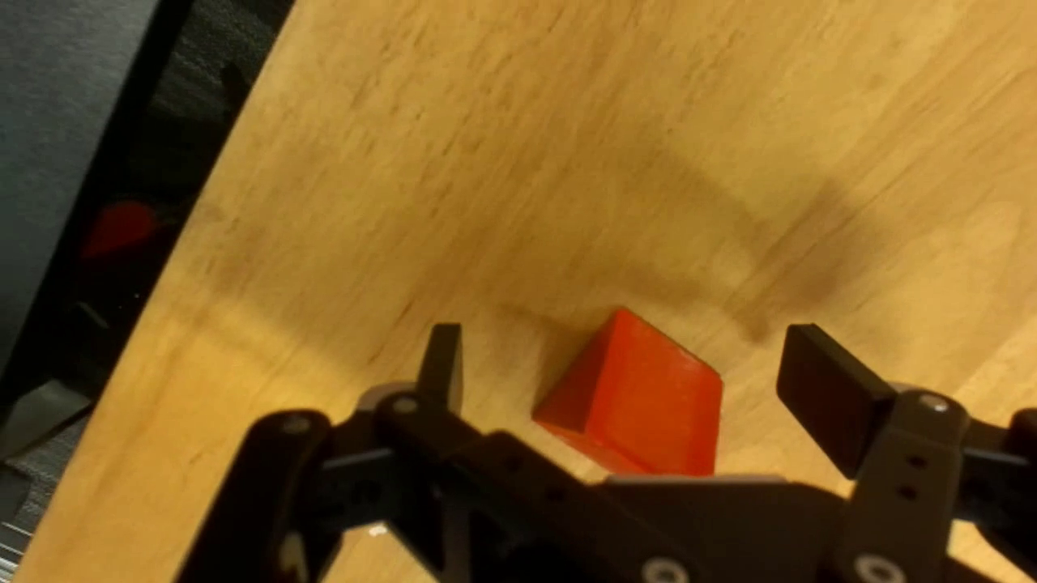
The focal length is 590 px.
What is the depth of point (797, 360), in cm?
15.3
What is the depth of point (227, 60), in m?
0.846
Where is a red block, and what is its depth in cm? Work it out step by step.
Location: (632, 406)
Opposite edges: (575, 361), (715, 458)
Span in the image = sqrt((715 - 575)^2 + (458 - 361)^2) = 170 px
Physical span: about 4.6 cm
Depth = focal length * physical span / span in the image = 590 * 4.6 / 170 = 16.0 cm
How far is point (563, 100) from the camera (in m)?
0.159
